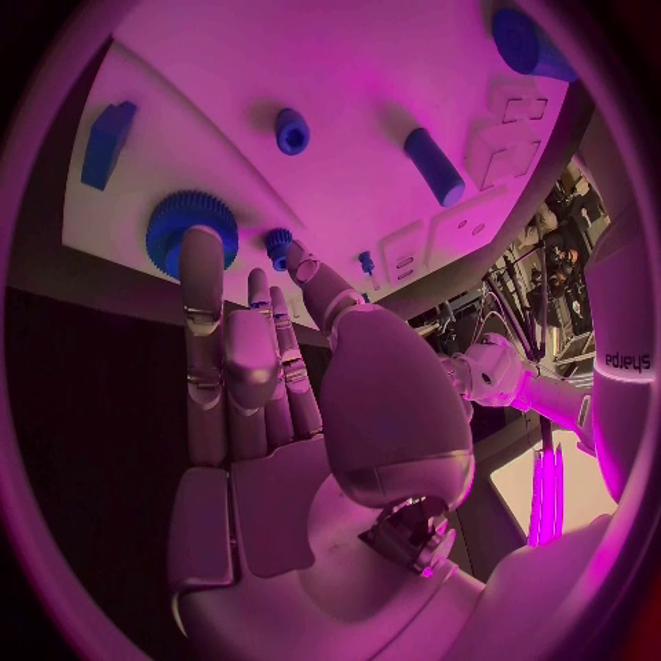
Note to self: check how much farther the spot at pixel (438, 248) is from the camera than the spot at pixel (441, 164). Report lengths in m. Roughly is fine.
0.15 meters
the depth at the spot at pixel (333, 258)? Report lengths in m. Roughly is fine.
0.19 meters
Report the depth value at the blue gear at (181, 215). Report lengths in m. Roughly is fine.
0.07 meters
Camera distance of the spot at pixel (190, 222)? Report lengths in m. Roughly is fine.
0.08 meters
